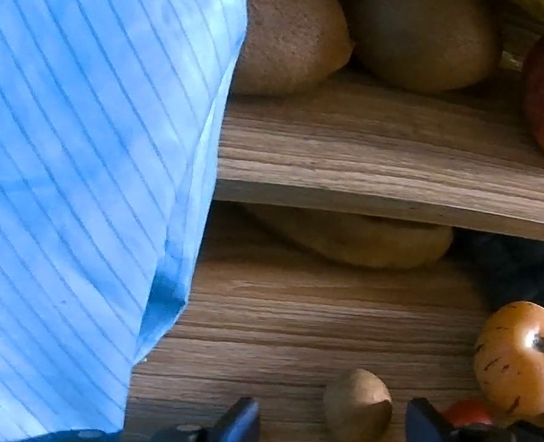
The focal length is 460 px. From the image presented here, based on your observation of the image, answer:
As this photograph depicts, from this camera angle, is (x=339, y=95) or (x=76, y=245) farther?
(x=339, y=95)

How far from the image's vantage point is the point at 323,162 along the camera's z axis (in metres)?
0.153

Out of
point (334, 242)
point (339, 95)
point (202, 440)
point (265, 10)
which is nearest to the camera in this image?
point (202, 440)

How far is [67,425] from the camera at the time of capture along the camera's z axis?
102 millimetres

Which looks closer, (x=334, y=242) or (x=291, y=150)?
(x=291, y=150)

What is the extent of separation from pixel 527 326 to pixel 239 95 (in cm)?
14.3

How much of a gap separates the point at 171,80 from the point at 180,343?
112mm

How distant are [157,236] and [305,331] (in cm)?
9.4

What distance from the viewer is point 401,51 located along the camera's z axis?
0.165 meters

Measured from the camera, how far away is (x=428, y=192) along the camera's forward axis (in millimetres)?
151

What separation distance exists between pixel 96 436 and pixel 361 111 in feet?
0.465

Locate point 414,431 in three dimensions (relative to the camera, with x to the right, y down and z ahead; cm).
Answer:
(3.9, 5.8, 11.0)

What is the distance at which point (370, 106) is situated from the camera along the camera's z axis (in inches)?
6.73

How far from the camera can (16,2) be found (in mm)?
79

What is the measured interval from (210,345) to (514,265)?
141 millimetres

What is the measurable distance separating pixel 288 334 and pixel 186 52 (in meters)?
0.122

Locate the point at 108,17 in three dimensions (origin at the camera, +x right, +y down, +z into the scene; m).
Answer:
(-0.038, -0.047, 0.090)

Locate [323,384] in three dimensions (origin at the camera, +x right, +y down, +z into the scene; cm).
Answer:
(2.0, 6.5, 17.0)

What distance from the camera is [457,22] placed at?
15.6 centimetres

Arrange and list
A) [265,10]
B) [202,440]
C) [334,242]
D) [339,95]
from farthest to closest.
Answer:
[334,242] > [339,95] > [265,10] > [202,440]

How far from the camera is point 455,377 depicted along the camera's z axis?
174 millimetres

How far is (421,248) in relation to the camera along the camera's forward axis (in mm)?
199

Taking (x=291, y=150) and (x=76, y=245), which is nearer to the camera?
(x=76, y=245)
